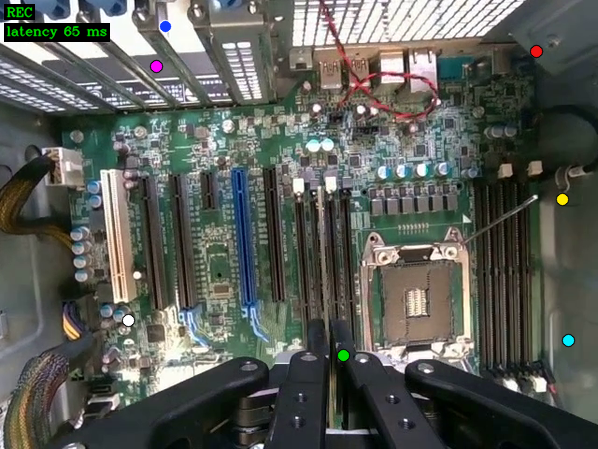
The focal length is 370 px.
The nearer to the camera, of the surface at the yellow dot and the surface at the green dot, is the surface at the green dot.
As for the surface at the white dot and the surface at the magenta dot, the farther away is the surface at the white dot.
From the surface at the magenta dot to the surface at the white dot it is 7 inches.
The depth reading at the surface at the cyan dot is 9 inches.
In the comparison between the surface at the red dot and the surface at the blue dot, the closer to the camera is the surface at the blue dot.
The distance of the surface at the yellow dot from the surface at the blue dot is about 10 inches.
